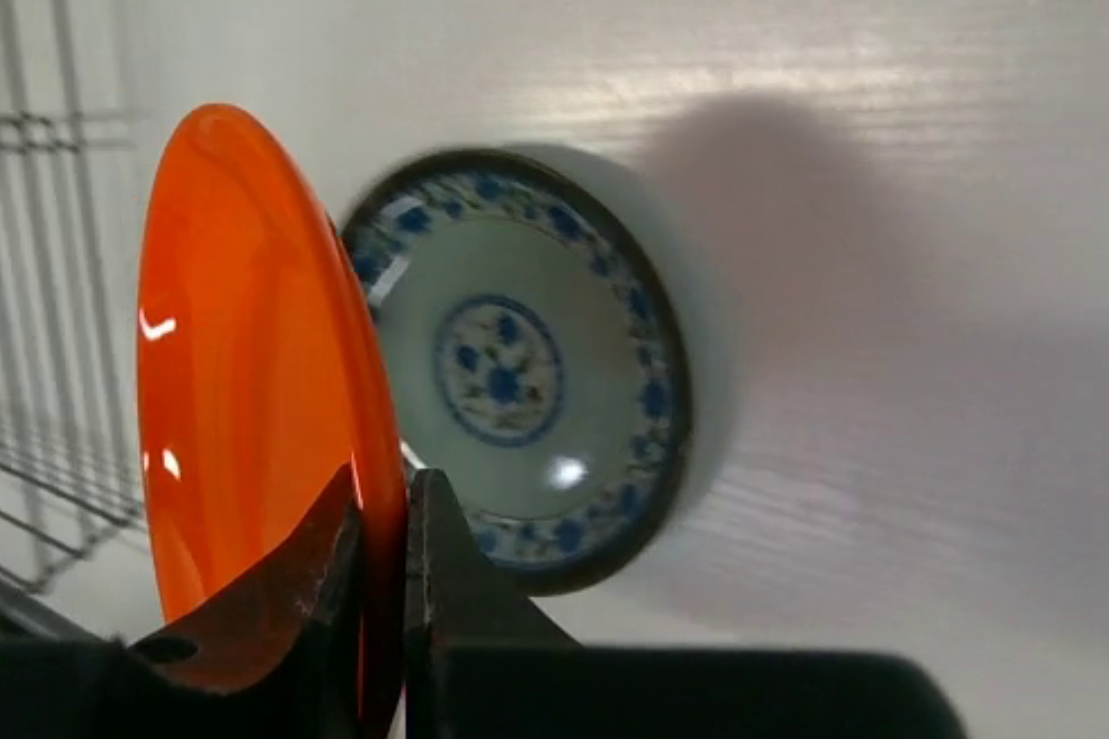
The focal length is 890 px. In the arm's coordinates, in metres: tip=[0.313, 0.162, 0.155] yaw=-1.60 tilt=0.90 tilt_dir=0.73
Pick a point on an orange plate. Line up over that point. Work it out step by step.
Orange plate: at (240, 381)
Going straight down, the gripper lands at: (732, 345)
Gap right in the image ~ -0.068 m
Gap up in the image ~ 0.002 m
Image right, in the arm's axes = (cos(yaw), sin(yaw)) = (cos(-1.60), sin(-1.60)) = (-0.029, -1.000)
Image up, in the arm's axes = (-sin(yaw), cos(yaw)) = (1.000, -0.029)
Move = gap right * image right + gap up * image up = -0.068 * (-0.029, -1.000) + 0.002 * (1.000, -0.029) = (0.004, 0.068) m
Target = tip + move = (0.313, 0.162) + (0.004, 0.068) = (0.317, 0.230) m
Length of the move = sqrt(0.004**2 + 0.068**2) = 0.068 m
Already lined up (within 0.02 m)? 0.068 >= 0.02, so no
